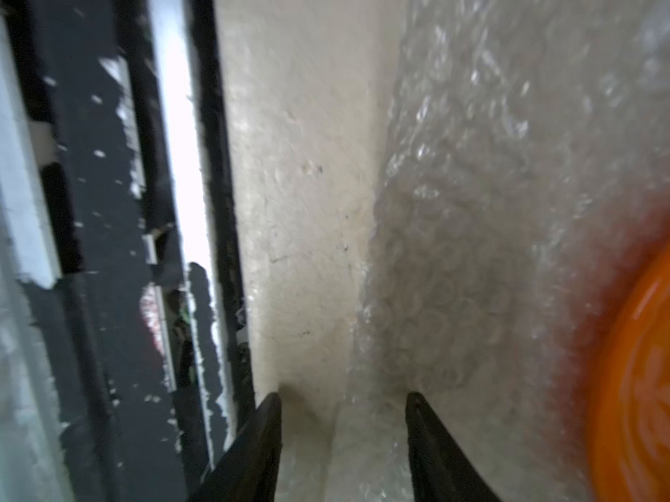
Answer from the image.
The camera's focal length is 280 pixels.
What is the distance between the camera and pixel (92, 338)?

It's about 3.7 inches away.

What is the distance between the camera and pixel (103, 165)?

It's about 3.3 inches away.

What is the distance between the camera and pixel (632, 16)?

It's about 3.0 inches away.

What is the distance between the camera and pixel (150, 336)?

It's about 3.7 inches away.

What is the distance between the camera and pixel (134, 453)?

It's about 4.1 inches away.

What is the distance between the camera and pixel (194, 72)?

It's about 3.1 inches away.

